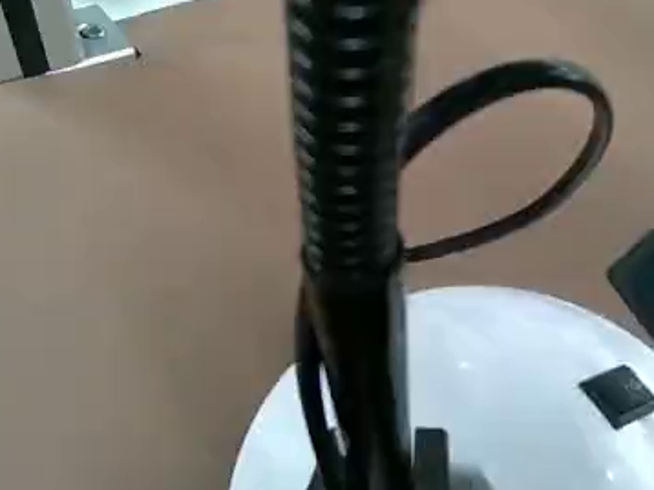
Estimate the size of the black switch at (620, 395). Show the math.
Real size: about 1.6 cm
Edge pixels: (602, 373), (638, 417)
Size in pixels = sqrt((638 - 602)^2 + (417 - 373)^2) = 57 px
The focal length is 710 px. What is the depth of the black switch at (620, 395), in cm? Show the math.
Distance = focal length * real size / size in pixels = 710 * 1.6 / 57 = 19.9 cm
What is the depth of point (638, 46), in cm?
38.3
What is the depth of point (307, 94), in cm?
6.2
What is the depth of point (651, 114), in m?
0.341
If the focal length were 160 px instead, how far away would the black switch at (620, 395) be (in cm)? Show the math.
Distance = focal length * real size / size in pixels = 160 * 1.6 / 57 = 4.5 cm
